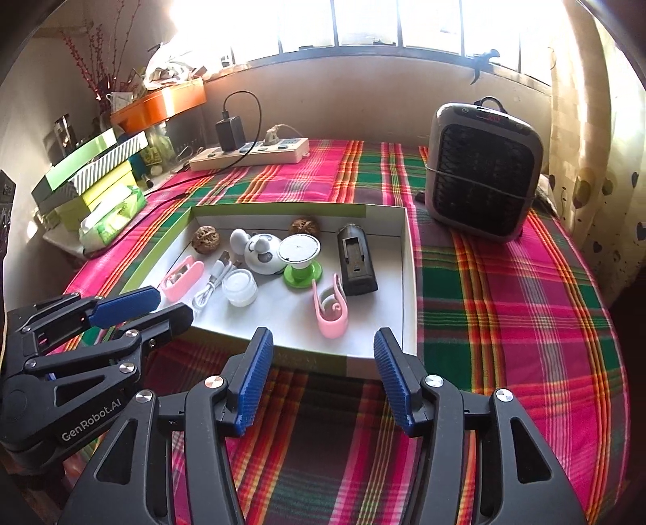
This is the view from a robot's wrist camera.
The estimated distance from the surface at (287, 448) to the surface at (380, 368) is 3.1 inches.
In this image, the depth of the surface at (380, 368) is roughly 4.1 inches.
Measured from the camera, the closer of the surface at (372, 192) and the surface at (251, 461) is the surface at (251, 461).
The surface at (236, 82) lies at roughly 18.9 inches from the camera.
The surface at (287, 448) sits 4.8 inches from the camera.
